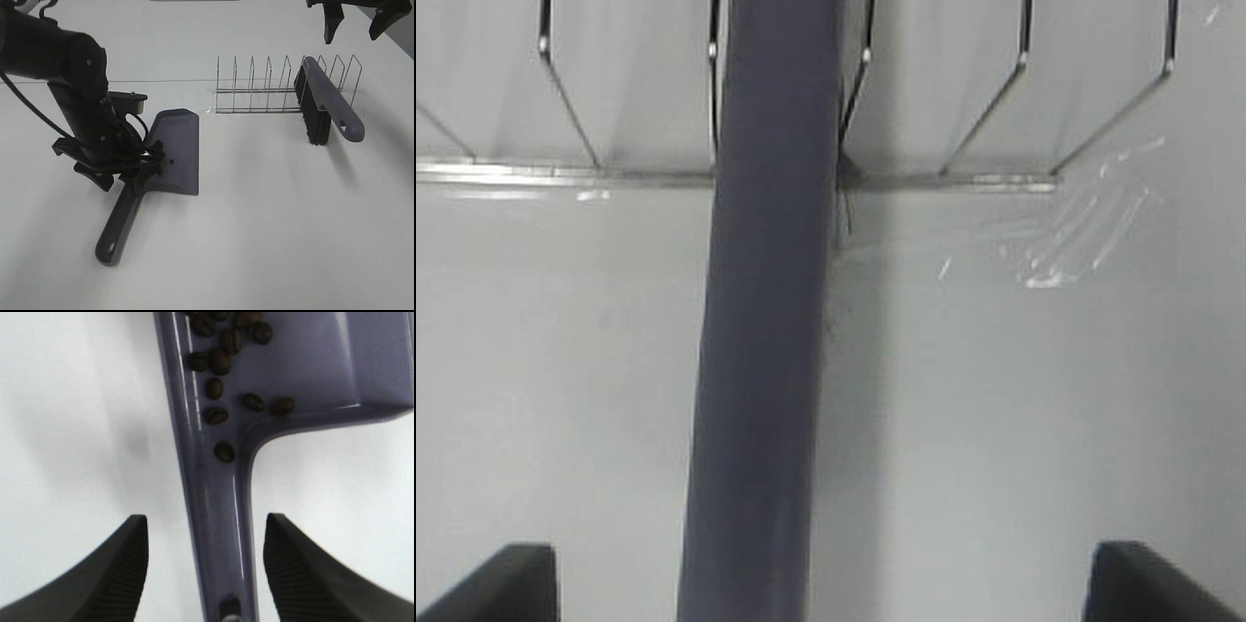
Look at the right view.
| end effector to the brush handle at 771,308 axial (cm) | 12.8 |
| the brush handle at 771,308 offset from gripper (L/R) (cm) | left: 0.9 |
